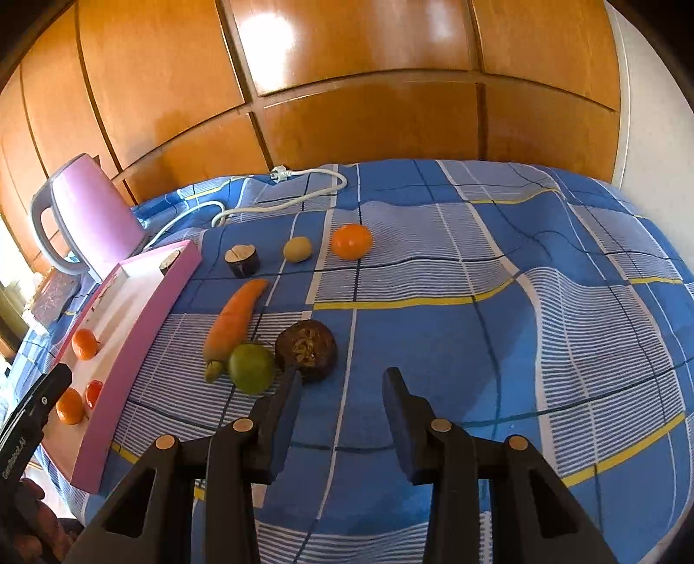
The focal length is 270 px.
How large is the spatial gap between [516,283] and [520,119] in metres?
0.389

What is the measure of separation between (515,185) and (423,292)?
0.261m

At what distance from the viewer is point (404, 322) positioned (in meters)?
0.187

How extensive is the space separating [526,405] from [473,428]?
0.120 ft

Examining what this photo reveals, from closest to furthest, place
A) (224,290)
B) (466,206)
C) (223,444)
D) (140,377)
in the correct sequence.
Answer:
(223,444) < (140,377) < (224,290) < (466,206)

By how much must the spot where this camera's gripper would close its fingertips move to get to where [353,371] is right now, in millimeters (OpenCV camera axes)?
(7, 7, 38)

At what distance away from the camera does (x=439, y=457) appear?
0.218 feet

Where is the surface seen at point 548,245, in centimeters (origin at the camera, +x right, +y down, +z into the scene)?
(18.1, -5.0, 17.8)

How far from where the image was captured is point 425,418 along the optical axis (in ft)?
0.269

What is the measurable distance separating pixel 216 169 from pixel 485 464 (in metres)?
0.571

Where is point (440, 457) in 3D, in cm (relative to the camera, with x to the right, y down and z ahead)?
(3.0, 4.6, 6.6)

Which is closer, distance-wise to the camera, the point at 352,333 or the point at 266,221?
the point at 352,333

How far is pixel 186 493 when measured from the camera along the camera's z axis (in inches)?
2.04

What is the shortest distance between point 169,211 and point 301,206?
36.3 centimetres

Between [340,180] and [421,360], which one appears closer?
[421,360]

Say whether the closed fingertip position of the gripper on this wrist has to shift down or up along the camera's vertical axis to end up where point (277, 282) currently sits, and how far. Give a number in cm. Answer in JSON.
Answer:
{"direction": "up", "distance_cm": 5.5}

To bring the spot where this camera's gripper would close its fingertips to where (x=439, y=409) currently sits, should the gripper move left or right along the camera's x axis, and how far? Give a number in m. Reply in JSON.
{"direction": "right", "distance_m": 0.054}

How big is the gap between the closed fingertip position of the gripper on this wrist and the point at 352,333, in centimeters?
6.2

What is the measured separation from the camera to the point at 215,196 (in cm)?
44.5

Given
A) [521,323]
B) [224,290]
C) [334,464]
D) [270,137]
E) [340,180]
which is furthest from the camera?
[270,137]

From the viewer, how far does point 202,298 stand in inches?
9.85

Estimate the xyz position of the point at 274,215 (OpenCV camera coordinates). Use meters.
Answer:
(-0.086, -0.112, 0.324)

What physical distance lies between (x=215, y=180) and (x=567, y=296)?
57.0 centimetres

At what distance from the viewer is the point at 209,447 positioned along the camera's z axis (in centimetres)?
6.2

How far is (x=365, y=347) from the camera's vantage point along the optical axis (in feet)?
0.584

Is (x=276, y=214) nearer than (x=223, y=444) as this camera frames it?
No

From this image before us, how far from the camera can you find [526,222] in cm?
23.4
